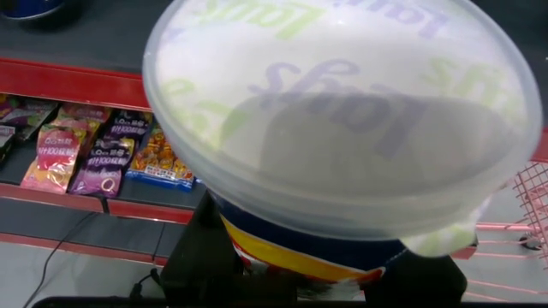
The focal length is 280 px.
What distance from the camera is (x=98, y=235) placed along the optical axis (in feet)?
3.223

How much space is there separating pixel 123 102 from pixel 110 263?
94.1 cm

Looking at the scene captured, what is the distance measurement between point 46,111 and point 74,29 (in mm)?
575

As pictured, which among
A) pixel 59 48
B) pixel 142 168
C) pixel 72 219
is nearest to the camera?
pixel 59 48

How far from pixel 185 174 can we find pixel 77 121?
338mm

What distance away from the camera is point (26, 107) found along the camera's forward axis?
30.43 inches

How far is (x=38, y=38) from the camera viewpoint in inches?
12.50

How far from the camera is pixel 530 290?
1029 millimetres

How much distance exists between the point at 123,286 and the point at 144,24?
96.7 centimetres

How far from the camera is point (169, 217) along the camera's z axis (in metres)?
0.663

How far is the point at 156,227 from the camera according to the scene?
1.008 m

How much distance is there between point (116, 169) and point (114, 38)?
0.430m

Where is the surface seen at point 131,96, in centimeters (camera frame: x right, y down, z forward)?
(-15.4, -6.6, 30.5)

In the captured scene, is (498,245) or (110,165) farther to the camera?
(498,245)

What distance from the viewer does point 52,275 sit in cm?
100.0

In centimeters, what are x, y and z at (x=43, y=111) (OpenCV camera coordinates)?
(-62.4, -12.3, 76.1)

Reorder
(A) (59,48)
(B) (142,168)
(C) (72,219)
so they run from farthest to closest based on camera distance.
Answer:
(C) (72,219) > (B) (142,168) > (A) (59,48)

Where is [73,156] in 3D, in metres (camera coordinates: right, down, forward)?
(-0.482, 0.000, 0.675)

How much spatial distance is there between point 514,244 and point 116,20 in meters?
1.450

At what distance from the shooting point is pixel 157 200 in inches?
25.57

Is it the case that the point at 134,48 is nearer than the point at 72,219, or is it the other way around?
the point at 134,48

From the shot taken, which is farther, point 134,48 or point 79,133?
point 79,133

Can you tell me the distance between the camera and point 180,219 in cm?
66.4
